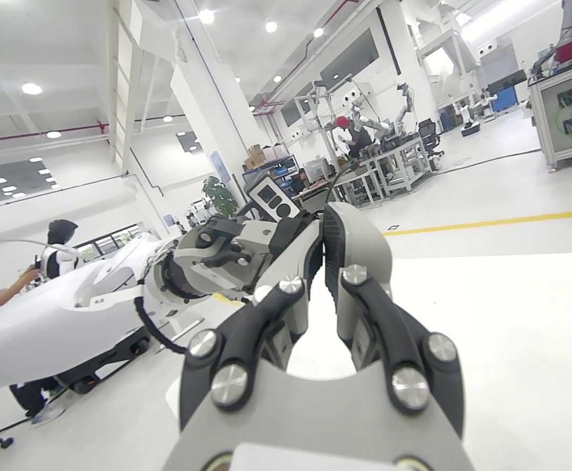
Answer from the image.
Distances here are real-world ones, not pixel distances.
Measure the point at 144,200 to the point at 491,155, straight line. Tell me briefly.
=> About 8.50 m, straight-line.
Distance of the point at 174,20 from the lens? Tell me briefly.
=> Approximately 4.57 m.
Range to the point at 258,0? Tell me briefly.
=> Its depth is about 5.08 m.
